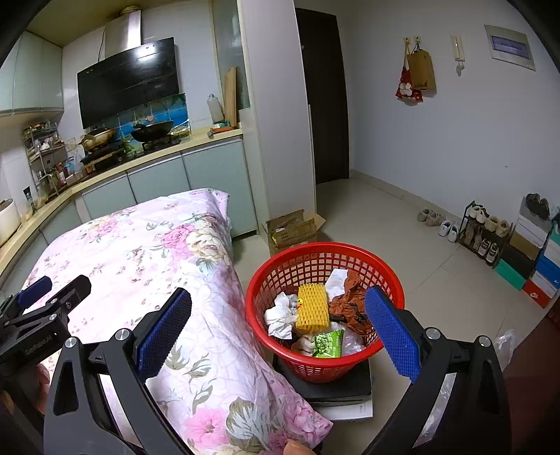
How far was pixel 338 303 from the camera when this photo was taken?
0.293 metres

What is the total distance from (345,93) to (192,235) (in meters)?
2.344

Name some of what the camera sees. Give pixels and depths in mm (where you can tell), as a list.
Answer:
- yellow foam net (313, 308)
- green packet (329, 344): 248 mm
- red mesh basket (276, 276)
- brown wrapper (350, 304): 272 mm
- cardboard box (294, 229): 1168 mm
- shoe rack (482, 230)

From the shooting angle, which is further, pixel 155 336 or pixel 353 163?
pixel 353 163

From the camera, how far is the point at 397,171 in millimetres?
1822

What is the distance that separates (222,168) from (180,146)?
0.299 metres

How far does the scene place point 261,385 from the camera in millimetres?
169

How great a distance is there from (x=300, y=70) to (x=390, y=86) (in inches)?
45.11

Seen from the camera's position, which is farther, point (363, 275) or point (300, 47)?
point (300, 47)

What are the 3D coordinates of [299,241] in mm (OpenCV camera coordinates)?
(122, 62, 1209)

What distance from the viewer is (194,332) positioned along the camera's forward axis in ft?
0.669

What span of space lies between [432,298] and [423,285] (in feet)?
0.331

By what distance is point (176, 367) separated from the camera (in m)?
0.169

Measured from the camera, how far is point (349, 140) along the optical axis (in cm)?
225.4

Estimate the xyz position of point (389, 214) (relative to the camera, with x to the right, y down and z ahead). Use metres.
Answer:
(0.935, -0.134, 1.646)

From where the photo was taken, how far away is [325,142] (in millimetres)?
2143

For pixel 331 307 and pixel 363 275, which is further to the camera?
pixel 363 275

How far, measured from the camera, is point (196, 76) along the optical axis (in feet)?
4.315
